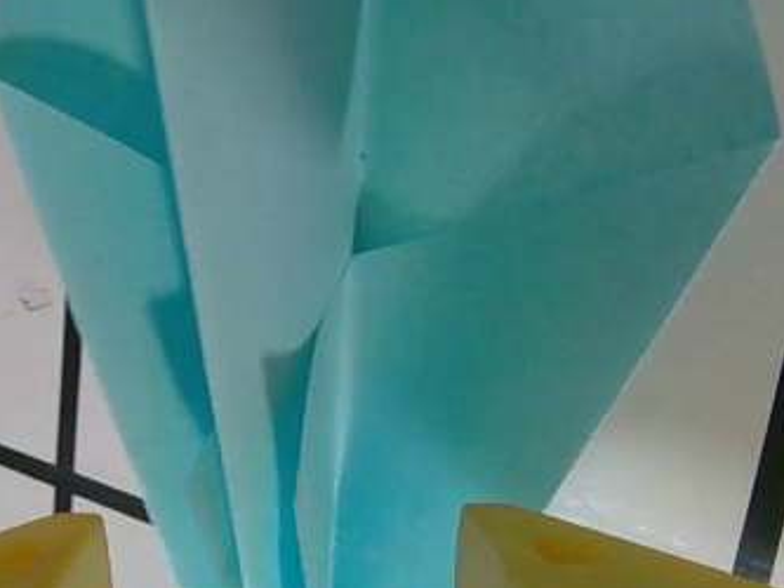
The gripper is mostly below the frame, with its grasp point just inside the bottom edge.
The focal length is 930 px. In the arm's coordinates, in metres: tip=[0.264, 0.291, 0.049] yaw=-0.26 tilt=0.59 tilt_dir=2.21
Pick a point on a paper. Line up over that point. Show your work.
Paper: at (377, 67)
Going straight down, the gripper lands at: (397, 448)
Gap right in the image ≈ -0.002 m
Gap up in the image ≈ 0.050 m
Image right, in the arm's axes = (cos(yaw), sin(yaw)) = (cos(-0.26), sin(-0.26)) = (0.966, -0.257)
Image up, in the arm's axes = (-sin(yaw), cos(yaw)) = (0.257, 0.966)
Move = gap right × image right + gap up × image up = -0.002 × (0.966, -0.257) + 0.050 × (0.257, 0.966) = (0.011, 0.049) m
Goal = tip + move = (0.264, 0.291) + (0.011, 0.049) = (0.275, 0.340) m
Length of the move = √(0.011² + 0.049²) = 0.050 m
Lined up to begin with (within 0.02 m)? 0.050 ≥ 0.02, so no
